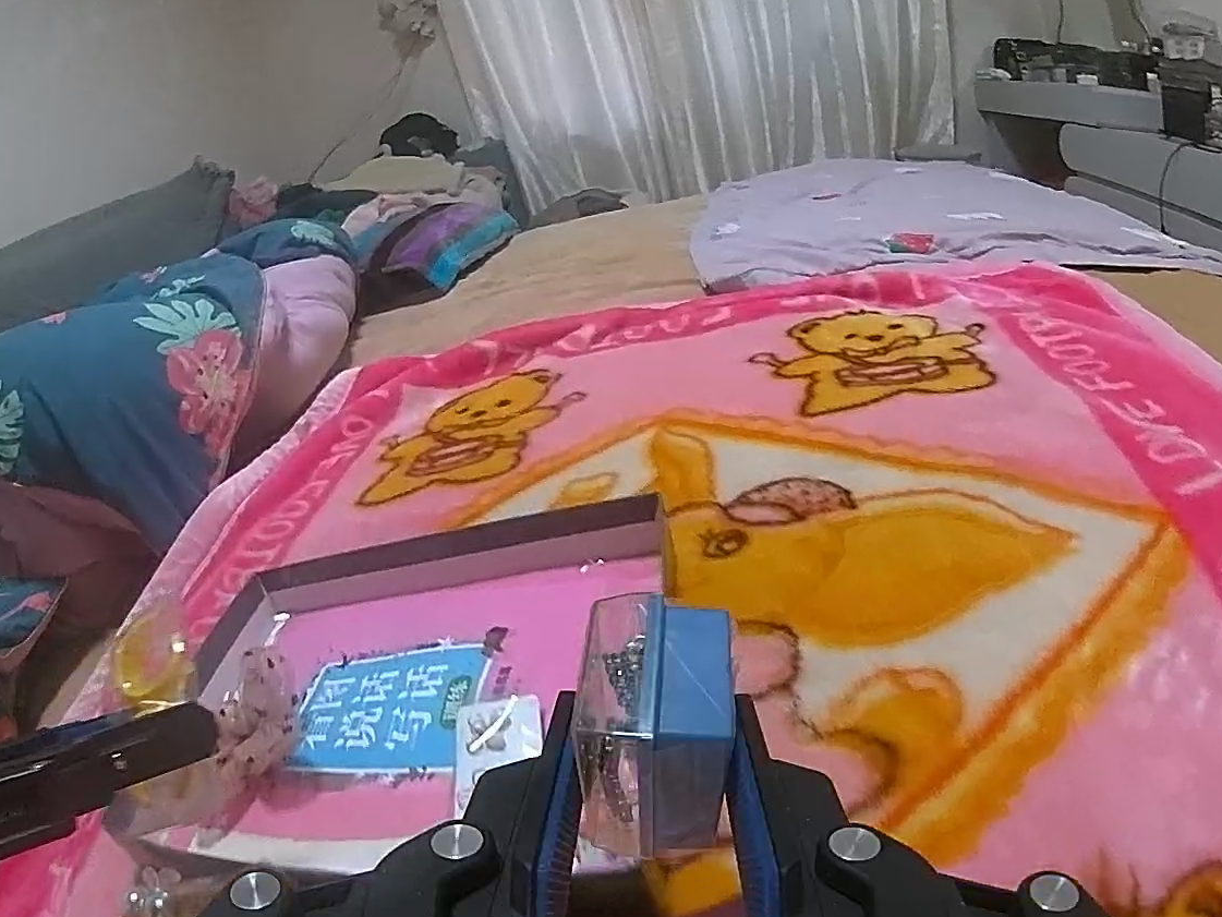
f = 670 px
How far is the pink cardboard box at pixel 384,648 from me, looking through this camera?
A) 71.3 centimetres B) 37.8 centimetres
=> B) 37.8 centimetres
